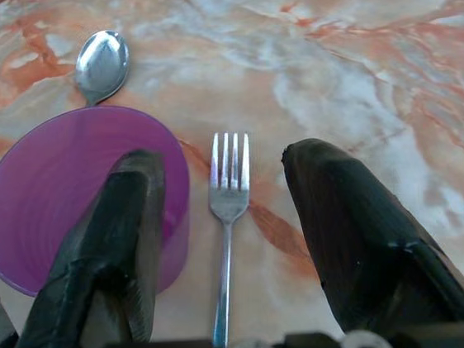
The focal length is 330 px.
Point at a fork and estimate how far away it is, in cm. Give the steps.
Location: (226, 212)
Endpoints: (229, 132), (229, 311)
Apparent size = 311 − 132 = 179 px
Physical size ≈ 10.8 cm
Depth = focal length × physical size / apparent size = 330 × 10.8 / 179 = 19.9 cm
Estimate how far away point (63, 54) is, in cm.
27.4
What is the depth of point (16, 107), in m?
0.248
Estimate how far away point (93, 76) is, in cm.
23.8
